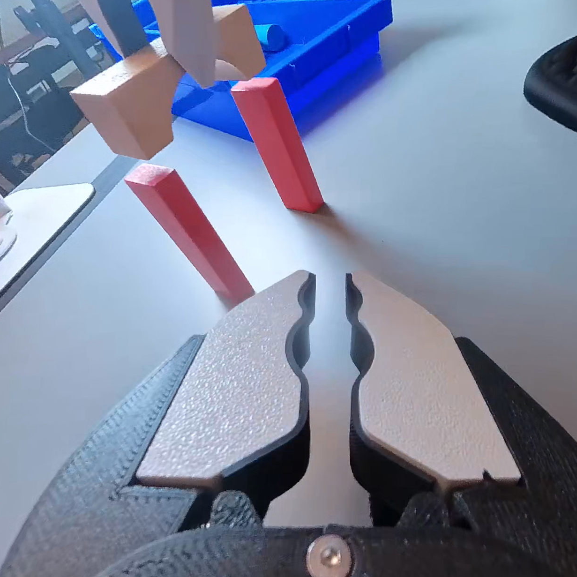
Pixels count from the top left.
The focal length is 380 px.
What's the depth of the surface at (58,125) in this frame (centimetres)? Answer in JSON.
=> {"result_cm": 203.2}
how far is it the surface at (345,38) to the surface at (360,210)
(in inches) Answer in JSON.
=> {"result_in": 8.5}
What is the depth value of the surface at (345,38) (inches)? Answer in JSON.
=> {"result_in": 14.6}
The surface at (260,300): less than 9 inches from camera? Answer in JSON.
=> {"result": true}
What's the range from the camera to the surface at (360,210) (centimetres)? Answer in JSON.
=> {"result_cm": 26.5}
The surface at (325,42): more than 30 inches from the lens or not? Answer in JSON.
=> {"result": false}
